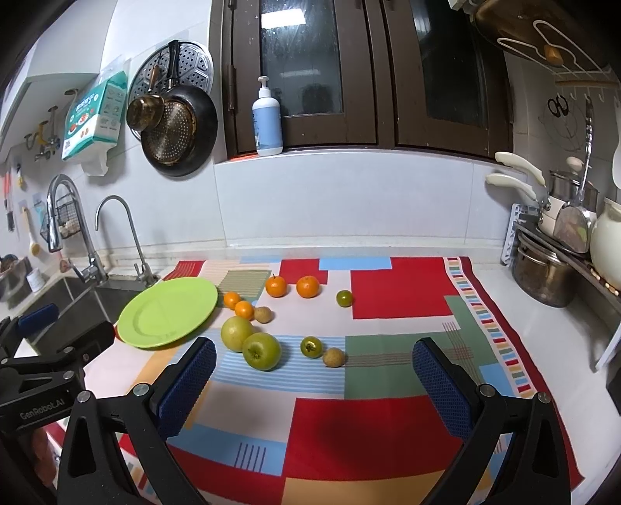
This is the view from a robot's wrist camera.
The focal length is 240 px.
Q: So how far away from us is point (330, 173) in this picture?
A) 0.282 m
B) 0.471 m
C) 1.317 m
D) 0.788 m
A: B) 0.471 m
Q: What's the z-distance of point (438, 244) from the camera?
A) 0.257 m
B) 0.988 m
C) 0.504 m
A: C) 0.504 m
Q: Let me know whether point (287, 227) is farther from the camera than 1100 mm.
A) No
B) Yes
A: A) No
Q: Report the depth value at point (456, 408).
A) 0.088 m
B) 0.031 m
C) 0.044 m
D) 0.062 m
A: D) 0.062 m
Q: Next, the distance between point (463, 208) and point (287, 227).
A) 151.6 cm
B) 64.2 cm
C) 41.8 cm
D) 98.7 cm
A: C) 41.8 cm
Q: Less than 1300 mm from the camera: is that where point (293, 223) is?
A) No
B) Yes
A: B) Yes
